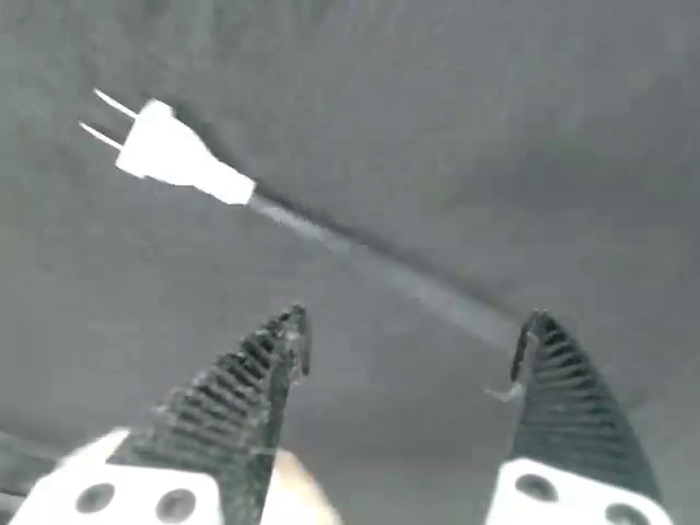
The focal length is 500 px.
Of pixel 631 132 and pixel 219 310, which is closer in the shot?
pixel 631 132

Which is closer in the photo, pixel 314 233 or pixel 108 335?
pixel 314 233

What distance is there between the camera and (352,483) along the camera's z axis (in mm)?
252

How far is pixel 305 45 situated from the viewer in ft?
0.499

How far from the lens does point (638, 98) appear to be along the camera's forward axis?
153 millimetres

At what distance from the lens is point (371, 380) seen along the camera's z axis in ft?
0.712

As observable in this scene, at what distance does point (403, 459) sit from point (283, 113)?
171mm

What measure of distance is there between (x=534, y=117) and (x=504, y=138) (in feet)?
0.035

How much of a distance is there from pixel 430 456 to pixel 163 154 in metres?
0.179

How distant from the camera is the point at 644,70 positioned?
5.85 inches

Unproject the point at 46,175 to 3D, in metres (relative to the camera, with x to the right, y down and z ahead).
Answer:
(-0.107, -0.029, 0.180)

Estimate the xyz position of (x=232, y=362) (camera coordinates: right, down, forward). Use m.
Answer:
(-0.023, 0.022, 0.103)

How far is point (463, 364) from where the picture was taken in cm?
21.0

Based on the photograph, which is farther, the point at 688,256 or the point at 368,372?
the point at 368,372

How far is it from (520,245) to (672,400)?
0.340ft

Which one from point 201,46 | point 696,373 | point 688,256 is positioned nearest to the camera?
point 201,46

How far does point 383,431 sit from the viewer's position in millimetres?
232

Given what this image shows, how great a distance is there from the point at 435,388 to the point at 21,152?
18.5cm

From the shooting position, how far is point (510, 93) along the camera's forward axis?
0.507 ft

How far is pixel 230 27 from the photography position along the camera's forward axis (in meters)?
0.151

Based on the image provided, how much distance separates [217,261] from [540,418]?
0.450 feet

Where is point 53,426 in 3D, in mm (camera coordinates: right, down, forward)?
(-144, 85, 247)

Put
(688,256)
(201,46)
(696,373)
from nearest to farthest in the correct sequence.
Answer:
1. (201,46)
2. (688,256)
3. (696,373)
